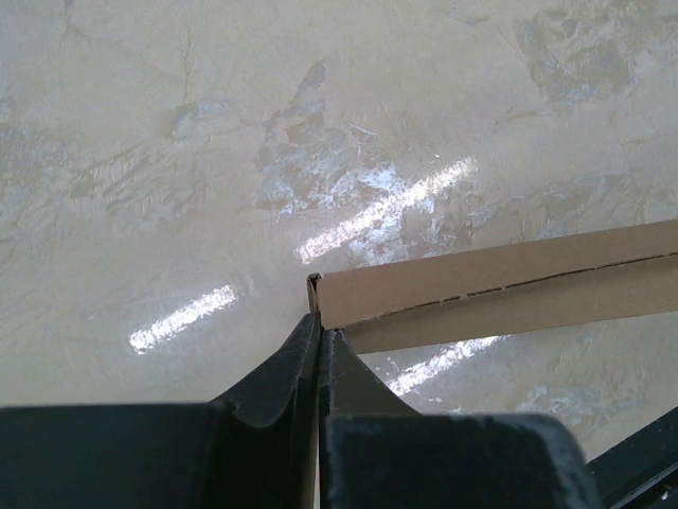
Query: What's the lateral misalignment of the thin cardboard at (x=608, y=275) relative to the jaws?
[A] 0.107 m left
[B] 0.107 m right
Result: [B] 0.107 m right
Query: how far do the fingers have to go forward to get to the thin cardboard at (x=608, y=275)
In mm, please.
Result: 17 mm
